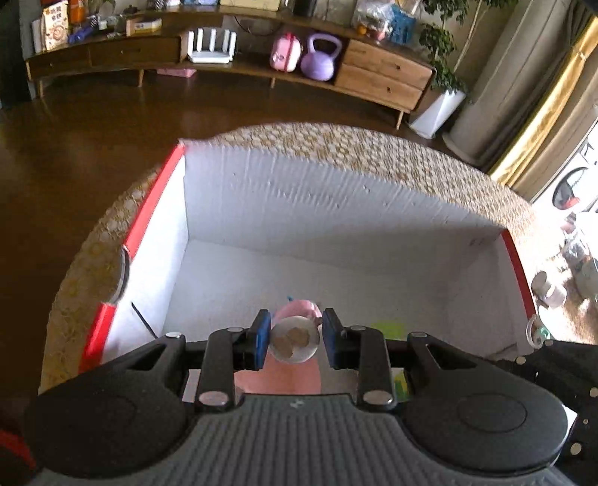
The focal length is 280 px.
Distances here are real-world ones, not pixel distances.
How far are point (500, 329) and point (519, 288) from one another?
1.52 inches

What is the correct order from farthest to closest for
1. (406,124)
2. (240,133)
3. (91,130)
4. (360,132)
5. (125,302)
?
(406,124) → (91,130) → (360,132) → (240,133) → (125,302)

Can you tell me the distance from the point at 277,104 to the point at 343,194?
140.2 cm

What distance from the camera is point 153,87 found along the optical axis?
127.2cm

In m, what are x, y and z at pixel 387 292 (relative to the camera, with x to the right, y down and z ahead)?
(0.088, 0.043, 0.260)

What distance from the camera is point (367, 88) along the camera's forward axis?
1.31 m

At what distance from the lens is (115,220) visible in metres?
0.24

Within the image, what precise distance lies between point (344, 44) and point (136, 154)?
1132 mm

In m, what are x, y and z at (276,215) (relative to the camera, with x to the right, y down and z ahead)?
(-0.016, -0.026, 0.215)

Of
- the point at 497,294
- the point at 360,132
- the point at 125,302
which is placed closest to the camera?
the point at 125,302

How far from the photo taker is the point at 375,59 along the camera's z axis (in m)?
1.16

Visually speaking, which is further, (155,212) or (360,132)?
(360,132)

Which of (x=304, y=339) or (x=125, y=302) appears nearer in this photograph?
(x=125, y=302)

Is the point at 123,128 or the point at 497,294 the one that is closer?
the point at 497,294

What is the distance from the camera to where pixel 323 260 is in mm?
256

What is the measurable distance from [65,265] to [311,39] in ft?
4.81

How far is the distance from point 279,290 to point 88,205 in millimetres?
964

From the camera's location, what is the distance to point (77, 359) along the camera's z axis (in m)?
0.16

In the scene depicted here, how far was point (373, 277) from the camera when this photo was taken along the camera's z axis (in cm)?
26.6

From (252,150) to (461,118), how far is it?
1.91 meters

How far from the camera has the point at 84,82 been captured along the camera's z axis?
3.956 feet

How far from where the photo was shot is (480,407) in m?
0.05

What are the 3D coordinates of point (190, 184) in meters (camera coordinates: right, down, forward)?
(-0.077, -0.047, 0.191)
